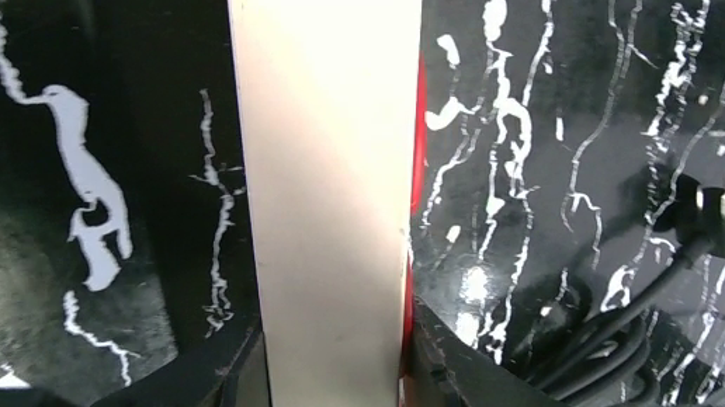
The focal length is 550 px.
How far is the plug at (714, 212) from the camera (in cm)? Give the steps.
Physical size ~ 3.4 cm
Endpoints: (703, 252), (722, 189)
Size in the image = sqrt((722 - 703)**2 + (252 - 189)**2) = 66 px
Distance = focal length * physical size / size in the image = 550 * 3.4 / 66 = 28.3 cm
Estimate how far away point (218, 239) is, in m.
0.15
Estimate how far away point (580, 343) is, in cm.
27.7
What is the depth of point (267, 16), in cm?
7.1
